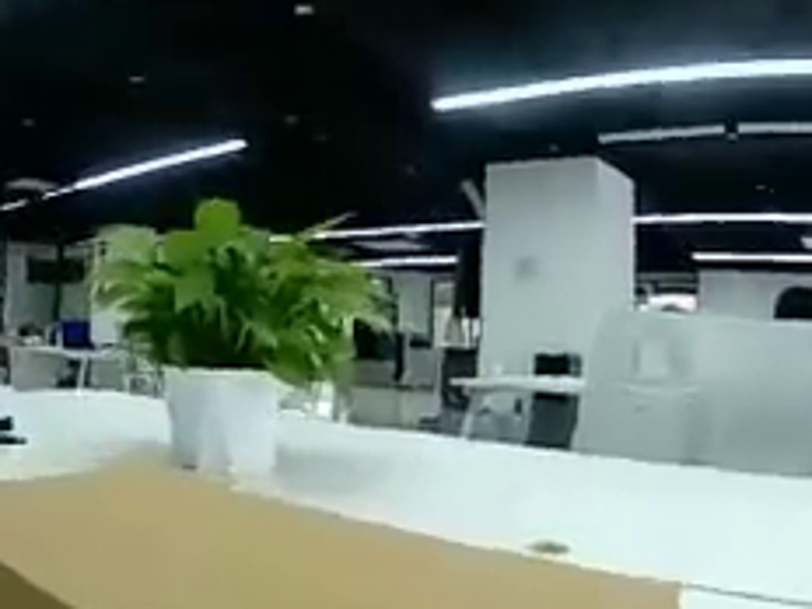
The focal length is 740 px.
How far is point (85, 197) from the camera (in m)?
5.655
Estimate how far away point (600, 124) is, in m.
4.598
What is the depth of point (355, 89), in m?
4.277
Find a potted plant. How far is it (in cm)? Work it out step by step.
Position in the image: (243, 313)
Endpoints: (160, 365), (357, 266)
Size in pixels = √((357 − 160)² + (365 − 266)²) = 220 px
Real size ≈ 27.4 cm
Distance = focal length × real size / size in pixels = 740 × 27.4 / 220 = 92.2 cm
